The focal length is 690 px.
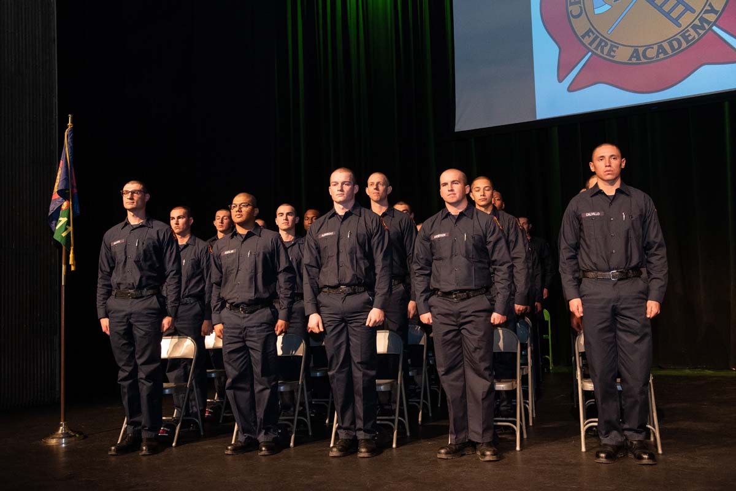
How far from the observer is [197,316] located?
5.43 meters

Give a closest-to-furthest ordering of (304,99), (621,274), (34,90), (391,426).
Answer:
(621,274)
(391,426)
(34,90)
(304,99)

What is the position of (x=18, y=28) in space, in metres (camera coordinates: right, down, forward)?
(-3.35, -2.07, 6.60)

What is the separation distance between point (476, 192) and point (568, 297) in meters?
1.53

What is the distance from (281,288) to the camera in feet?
14.9

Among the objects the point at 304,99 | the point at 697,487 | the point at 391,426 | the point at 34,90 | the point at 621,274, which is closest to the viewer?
the point at 697,487

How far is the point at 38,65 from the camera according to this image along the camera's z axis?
677 cm

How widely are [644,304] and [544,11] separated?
4809 mm

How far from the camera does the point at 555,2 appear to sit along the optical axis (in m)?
7.58

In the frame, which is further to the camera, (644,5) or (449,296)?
(644,5)

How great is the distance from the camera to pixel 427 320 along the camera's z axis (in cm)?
420

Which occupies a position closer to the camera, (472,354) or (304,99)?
(472,354)

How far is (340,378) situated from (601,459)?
1.58m

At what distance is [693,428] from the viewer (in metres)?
4.60

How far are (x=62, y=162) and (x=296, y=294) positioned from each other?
2145 mm

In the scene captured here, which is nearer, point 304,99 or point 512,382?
point 512,382

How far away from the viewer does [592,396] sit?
5.63 meters

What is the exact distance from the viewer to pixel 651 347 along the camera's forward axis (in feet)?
12.7

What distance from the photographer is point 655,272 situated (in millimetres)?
3920

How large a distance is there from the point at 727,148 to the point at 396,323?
436 centimetres

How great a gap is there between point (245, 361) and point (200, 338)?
1077 mm

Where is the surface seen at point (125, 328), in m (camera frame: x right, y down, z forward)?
(-1.61, 0.55, 4.59)

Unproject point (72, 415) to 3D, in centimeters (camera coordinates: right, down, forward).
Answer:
(-259, 149, 605)
